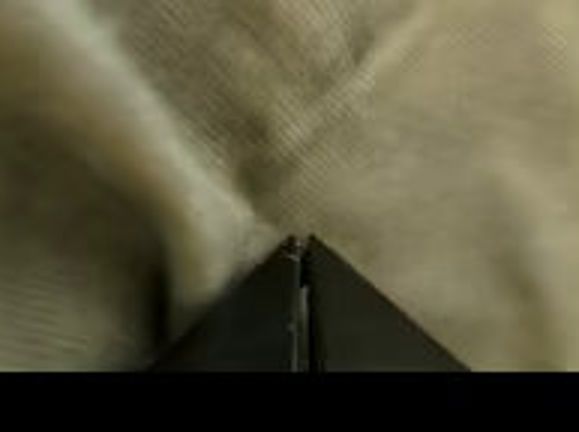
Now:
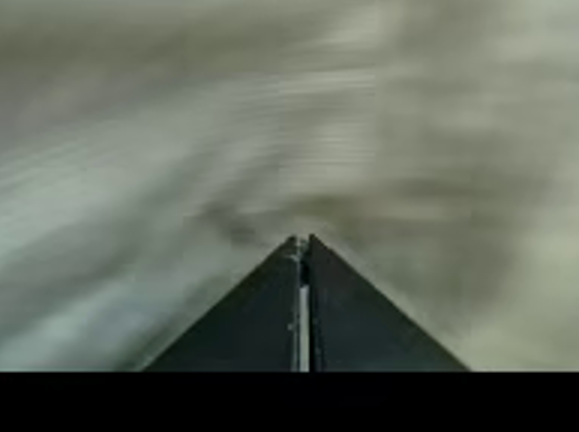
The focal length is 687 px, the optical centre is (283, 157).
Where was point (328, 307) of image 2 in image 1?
on the gripper
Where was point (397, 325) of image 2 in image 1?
on the gripper
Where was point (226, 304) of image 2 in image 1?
on the gripper
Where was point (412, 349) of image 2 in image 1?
on the gripper
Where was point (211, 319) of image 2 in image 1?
on the gripper
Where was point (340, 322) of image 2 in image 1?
on the gripper
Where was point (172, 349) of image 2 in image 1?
on the gripper
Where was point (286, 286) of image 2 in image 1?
on the gripper
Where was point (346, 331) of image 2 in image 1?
on the gripper
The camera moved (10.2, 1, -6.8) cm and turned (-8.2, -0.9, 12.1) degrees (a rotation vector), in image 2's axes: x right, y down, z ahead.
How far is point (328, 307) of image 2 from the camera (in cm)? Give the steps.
Match in image 1: it moves with the camera, so can't triangulate
Depth: about 12.5 cm
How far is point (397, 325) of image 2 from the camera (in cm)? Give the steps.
Match in image 1: it moves with the camera, so can't triangulate
Depth: about 11.5 cm
